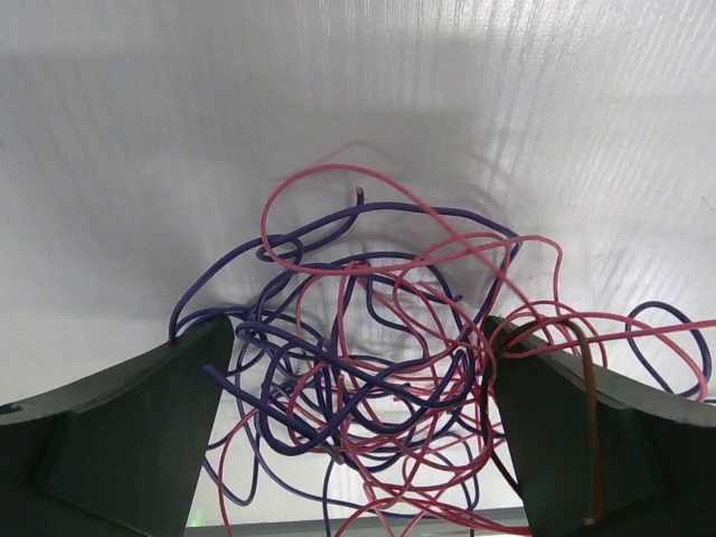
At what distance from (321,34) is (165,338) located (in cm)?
11.4

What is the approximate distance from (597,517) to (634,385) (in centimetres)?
2.6

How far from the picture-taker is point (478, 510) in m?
0.266

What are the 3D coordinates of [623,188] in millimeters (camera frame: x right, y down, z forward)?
(83, -27, 124)

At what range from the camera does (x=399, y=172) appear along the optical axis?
0.119 metres

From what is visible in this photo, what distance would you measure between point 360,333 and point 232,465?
11.2cm

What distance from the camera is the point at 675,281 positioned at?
14.8 centimetres

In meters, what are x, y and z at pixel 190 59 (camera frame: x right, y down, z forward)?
(-0.035, -0.051, 0.099)

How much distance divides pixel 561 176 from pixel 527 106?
2.4cm

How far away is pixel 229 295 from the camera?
5.72 inches

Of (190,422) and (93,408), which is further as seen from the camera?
(190,422)

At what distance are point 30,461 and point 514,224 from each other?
0.412 ft

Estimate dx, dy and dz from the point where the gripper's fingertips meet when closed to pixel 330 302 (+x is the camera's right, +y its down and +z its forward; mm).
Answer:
(-3, -9, -1)

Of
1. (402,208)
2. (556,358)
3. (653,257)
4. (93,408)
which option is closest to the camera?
(93,408)

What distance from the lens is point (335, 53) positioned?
0.099 meters

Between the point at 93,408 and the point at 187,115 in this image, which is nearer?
the point at 93,408

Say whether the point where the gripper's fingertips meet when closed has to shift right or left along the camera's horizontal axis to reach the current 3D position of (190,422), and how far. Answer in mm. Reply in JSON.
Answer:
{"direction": "left", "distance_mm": 38}

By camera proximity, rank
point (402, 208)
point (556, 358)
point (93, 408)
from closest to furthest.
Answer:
point (93, 408) < point (556, 358) < point (402, 208)

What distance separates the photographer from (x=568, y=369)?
3.62 inches

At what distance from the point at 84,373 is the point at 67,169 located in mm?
87

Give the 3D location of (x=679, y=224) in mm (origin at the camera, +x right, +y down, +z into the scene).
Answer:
(107, -18, 132)

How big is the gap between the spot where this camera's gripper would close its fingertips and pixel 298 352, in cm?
2.2

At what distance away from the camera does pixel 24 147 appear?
111mm

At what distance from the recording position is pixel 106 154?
113 millimetres

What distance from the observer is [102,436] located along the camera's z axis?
0.254 ft

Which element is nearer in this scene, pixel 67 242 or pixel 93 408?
pixel 93 408

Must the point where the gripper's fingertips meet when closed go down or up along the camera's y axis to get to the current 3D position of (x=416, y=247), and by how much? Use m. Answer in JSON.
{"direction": "up", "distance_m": 0.027}
